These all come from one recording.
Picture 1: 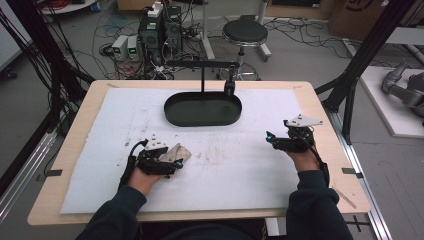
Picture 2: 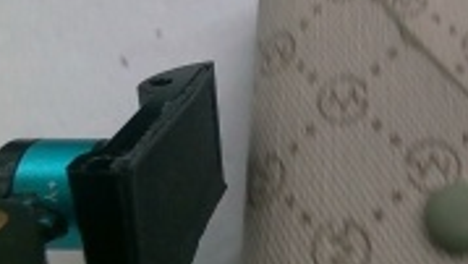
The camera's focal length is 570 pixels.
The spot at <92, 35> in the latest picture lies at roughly 14.3 cm from the camera.
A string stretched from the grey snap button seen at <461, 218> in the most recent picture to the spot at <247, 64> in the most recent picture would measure 7.5 cm.
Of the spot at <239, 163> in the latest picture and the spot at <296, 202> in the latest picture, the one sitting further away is the spot at <239, 163> in the latest picture.
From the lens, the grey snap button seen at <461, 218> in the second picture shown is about 7.1 cm away.
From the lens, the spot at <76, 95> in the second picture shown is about 13.5 cm away.
